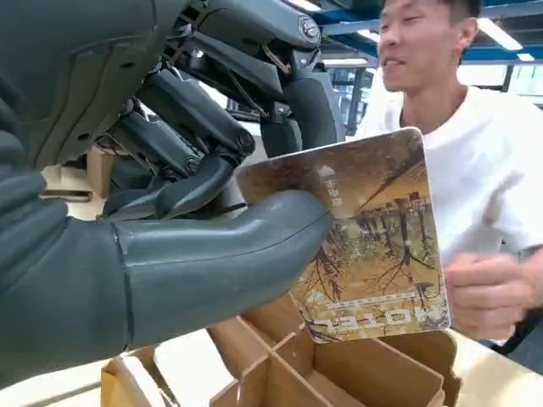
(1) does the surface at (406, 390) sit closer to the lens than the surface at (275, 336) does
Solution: Yes
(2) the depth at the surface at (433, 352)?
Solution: Around 235 mm
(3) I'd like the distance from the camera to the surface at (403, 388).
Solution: Around 230 mm
